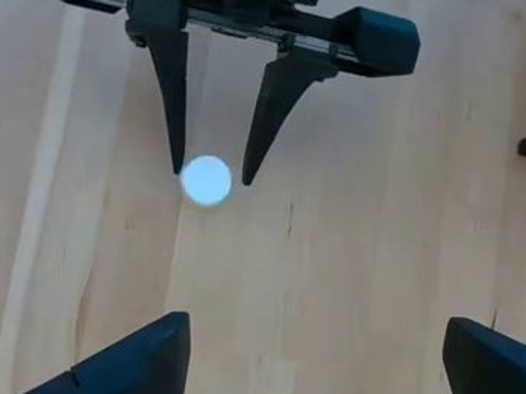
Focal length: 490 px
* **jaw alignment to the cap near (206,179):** Left by 1.9 inches, then up by 0.0 inches
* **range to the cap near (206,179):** 10.6 inches
